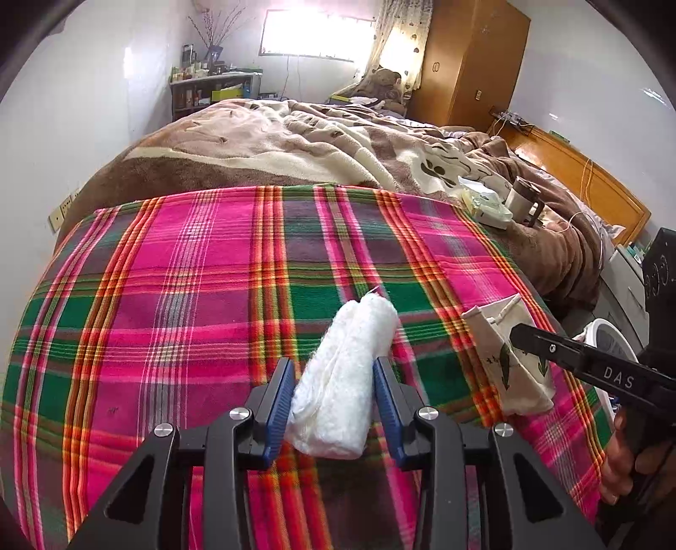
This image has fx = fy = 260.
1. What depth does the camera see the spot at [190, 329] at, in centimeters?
approx. 15.1 cm
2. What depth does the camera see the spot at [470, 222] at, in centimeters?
approx. 32.7 cm
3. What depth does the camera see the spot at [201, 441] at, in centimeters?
approx. 6.6 cm
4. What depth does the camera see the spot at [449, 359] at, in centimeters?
approx. 16.9 cm
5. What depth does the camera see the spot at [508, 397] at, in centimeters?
approx. 13.8 cm
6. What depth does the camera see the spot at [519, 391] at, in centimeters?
approx. 13.1 cm
